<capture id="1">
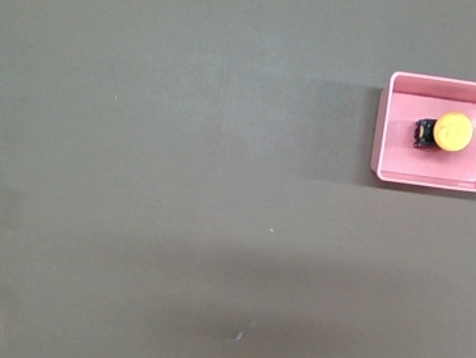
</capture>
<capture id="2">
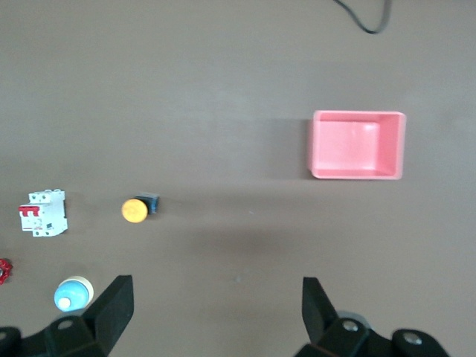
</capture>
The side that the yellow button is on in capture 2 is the left.
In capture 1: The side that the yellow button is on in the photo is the right.
